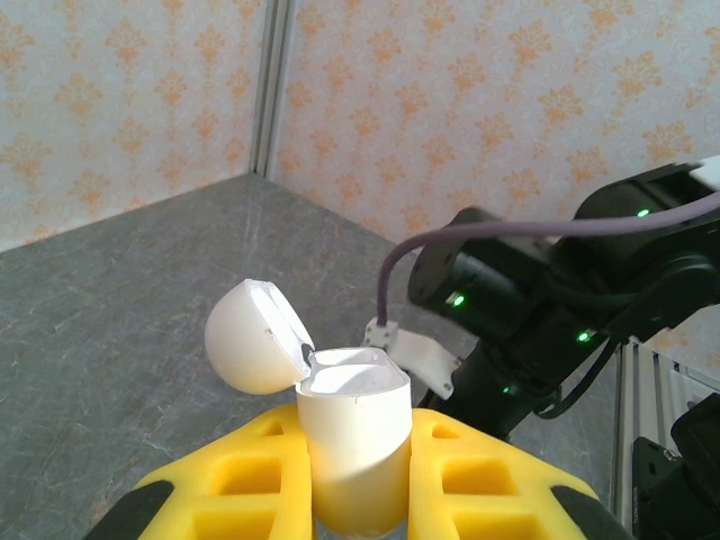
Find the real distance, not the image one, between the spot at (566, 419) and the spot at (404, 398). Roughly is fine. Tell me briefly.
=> The 3D distance between the spot at (566, 419) and the spot at (404, 398) comes to 52 centimetres.
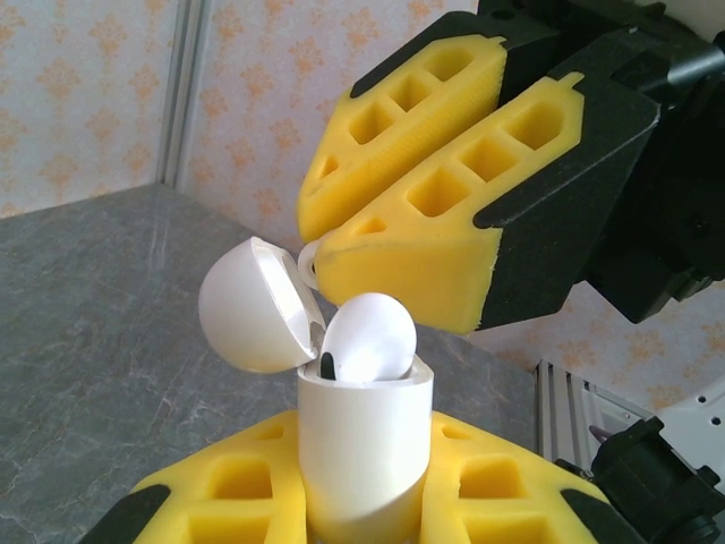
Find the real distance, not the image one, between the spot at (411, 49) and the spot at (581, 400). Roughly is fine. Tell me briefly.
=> The 3D distance between the spot at (411, 49) and the spot at (581, 400) comes to 66 centimetres.
